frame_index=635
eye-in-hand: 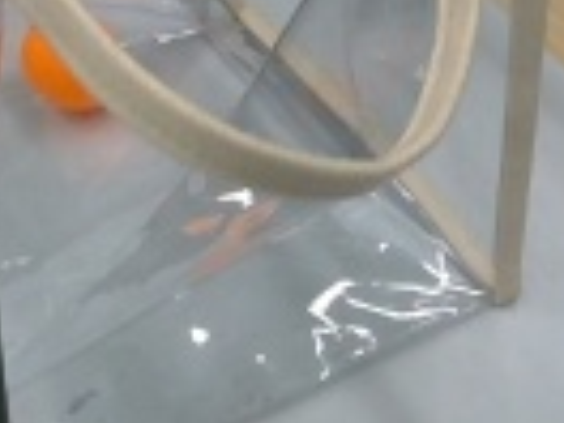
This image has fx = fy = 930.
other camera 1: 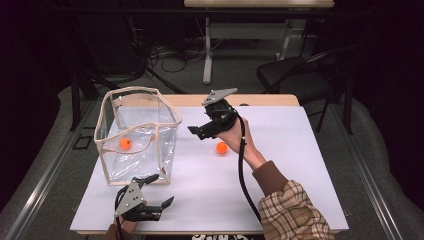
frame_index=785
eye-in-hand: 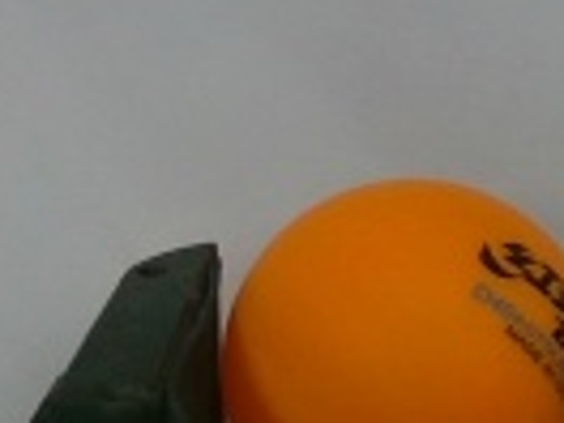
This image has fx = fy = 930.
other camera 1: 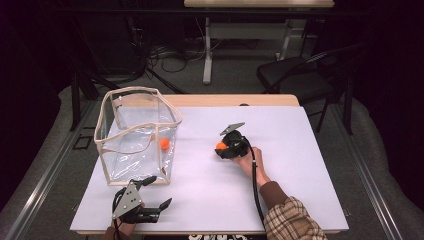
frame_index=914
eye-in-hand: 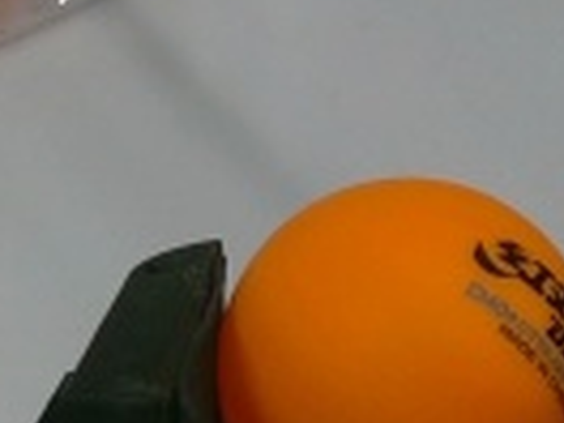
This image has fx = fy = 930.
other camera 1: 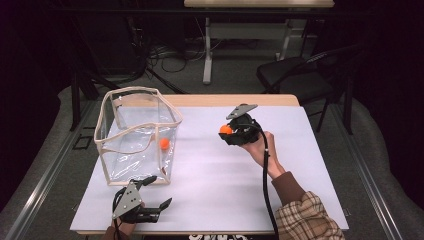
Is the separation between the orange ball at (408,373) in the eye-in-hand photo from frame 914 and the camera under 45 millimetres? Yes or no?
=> No
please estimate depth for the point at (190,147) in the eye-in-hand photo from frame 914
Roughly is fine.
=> 278 millimetres
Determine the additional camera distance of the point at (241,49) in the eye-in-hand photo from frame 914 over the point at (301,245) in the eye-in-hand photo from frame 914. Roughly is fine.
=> 219 millimetres
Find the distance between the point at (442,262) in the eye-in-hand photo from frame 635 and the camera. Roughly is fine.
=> 360 millimetres
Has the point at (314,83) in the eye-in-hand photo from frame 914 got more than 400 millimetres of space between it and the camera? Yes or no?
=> No
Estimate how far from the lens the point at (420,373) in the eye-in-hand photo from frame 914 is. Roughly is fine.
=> 71 millimetres
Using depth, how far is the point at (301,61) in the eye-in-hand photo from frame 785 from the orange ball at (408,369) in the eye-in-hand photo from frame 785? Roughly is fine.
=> 78 millimetres
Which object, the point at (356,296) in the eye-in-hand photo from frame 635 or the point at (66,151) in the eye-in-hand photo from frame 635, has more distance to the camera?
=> The point at (66,151) in the eye-in-hand photo from frame 635
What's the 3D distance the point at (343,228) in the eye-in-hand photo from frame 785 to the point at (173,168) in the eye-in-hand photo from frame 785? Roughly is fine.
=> 58 millimetres
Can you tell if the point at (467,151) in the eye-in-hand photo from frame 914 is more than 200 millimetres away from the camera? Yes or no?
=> Yes
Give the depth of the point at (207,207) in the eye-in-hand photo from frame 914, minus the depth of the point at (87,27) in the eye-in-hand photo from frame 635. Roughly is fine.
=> 108 millimetres
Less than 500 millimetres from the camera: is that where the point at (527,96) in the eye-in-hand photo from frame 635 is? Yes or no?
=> Yes
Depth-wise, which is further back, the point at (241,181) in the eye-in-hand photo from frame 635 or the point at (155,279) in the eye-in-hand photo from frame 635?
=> The point at (155,279) in the eye-in-hand photo from frame 635
